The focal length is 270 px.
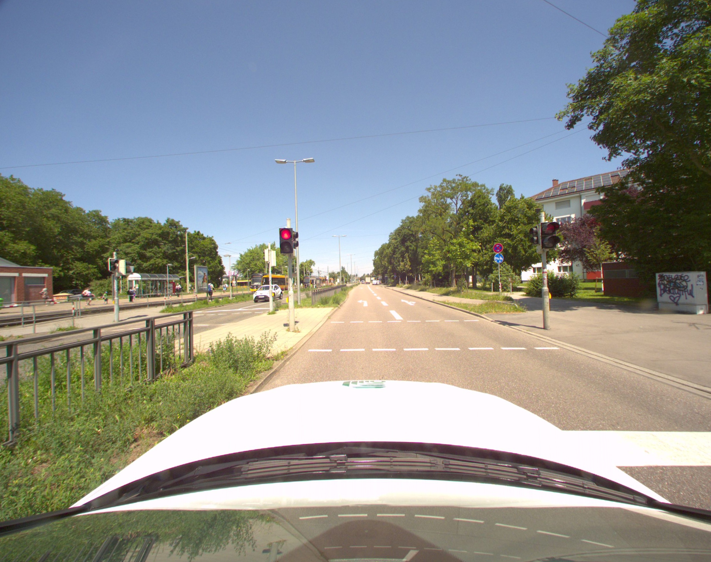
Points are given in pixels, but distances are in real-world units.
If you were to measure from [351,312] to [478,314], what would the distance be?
5.59m

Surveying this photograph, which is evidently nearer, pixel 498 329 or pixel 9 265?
pixel 498 329

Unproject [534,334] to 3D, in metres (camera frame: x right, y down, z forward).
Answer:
(4.68, 1.47, 7.15)

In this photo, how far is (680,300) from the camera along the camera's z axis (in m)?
9.19

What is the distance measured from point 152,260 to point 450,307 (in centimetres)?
5670

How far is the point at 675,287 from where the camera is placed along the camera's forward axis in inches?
368

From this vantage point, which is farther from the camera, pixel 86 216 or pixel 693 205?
pixel 86 216

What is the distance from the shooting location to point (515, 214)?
28.3 m

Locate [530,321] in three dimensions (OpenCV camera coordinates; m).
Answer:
(5.64, 1.39, 8.83)

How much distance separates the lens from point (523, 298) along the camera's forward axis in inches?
662

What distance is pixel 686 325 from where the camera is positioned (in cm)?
692

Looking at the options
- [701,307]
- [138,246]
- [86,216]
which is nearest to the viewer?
[701,307]

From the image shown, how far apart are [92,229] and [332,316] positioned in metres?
82.9

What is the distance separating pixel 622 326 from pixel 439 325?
4.76m

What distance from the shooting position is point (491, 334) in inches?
287

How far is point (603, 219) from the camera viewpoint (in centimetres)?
1284

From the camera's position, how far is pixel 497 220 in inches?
1260

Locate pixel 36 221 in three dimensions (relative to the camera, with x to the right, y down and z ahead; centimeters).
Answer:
(-5459, -966, 4484)

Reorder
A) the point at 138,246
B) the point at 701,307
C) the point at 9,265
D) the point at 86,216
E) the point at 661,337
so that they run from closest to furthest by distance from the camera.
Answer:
the point at 661,337 → the point at 701,307 → the point at 9,265 → the point at 138,246 → the point at 86,216

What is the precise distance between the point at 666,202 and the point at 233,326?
16.6m

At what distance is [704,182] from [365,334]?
42.4ft

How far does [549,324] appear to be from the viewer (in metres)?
8.16

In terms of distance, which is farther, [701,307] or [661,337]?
[701,307]
